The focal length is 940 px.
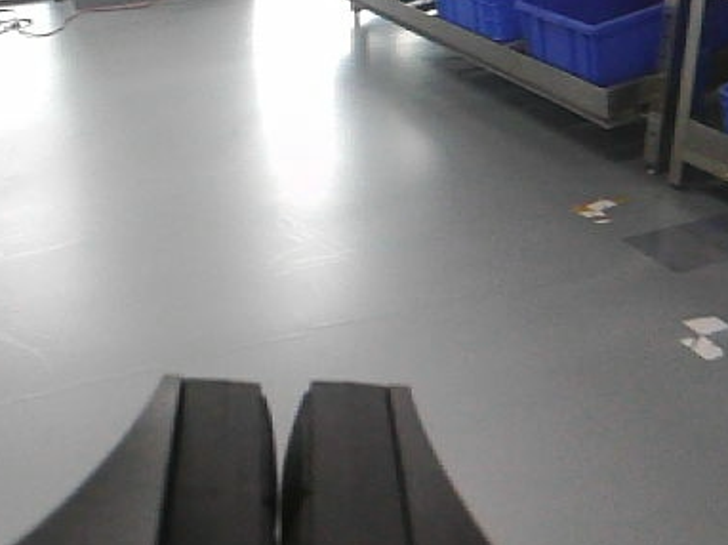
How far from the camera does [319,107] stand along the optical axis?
287.0cm

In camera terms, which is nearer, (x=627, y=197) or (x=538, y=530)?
(x=538, y=530)

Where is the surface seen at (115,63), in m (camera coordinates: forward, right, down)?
(3.339, -0.903, -0.763)

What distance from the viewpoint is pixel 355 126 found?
8.966 ft

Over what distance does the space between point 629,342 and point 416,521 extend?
5.679ft

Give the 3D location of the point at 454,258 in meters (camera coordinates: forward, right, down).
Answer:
(2.045, 0.191, -0.032)

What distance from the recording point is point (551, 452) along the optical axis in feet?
4.86

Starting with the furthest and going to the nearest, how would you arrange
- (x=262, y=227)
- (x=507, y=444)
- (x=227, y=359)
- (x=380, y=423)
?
(x=262, y=227), (x=227, y=359), (x=507, y=444), (x=380, y=423)

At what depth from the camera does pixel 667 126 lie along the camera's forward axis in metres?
2.34

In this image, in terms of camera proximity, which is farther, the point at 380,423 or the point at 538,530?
the point at 538,530

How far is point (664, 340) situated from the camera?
1.77m

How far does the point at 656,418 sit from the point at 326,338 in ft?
1.89

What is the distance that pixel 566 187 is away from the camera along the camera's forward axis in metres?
2.34

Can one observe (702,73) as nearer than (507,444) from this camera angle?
No

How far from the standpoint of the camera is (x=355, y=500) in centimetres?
10.1

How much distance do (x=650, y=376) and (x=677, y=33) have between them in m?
0.93

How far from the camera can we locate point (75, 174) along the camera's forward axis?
245.6cm

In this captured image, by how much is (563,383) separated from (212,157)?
49.96 inches

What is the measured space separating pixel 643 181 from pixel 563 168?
191mm

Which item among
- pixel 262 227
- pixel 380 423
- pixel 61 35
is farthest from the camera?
pixel 61 35

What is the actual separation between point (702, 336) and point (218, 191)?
1.17 metres

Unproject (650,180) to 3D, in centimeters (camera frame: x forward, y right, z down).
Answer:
(238.3, 68.9, -22.7)

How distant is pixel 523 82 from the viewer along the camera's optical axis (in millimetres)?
2603
